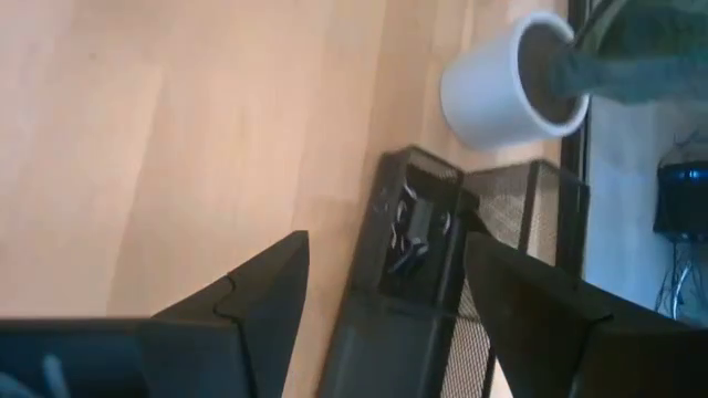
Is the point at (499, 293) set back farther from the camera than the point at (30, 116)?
no
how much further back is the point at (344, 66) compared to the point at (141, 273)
~7 centimeters
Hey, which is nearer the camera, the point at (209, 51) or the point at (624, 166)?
the point at (209, 51)
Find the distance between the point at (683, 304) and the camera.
~225 centimeters
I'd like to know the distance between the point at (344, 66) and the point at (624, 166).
~248 centimeters
